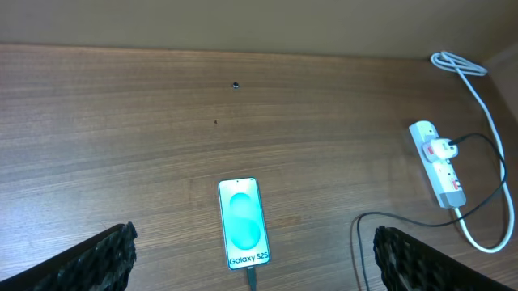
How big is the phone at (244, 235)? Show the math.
Physical span ≈ 14.4 cm
Edges: (237, 179), (249, 266)
Span in pixels = √((249 - 237)² + (266 - 179)²) = 88 px
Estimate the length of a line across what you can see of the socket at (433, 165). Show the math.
Physical span ≈ 5.9 cm
Edges: (425, 169), (449, 160)
Span in pixels = √((449 - 425)² + (169 - 160)²) = 26 px
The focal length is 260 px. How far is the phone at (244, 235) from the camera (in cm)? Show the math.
Depth = focal length × physical span / span in pixels = 260 × 14.4 / 88 = 42.5 cm
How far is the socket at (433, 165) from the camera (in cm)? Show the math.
Depth = focal length × physical span / span in pixels = 260 × 5.9 / 26 = 59.0 cm
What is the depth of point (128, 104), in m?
0.47
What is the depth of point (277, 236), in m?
0.45
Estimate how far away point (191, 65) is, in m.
0.54
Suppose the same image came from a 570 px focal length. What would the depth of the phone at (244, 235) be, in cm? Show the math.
Depth = focal length × physical span / span in pixels = 570 × 14.4 / 88 = 93.3 cm
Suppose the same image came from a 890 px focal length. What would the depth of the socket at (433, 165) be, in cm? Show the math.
Depth = focal length × physical span / span in pixels = 890 × 5.9 / 26 = 202.0 cm
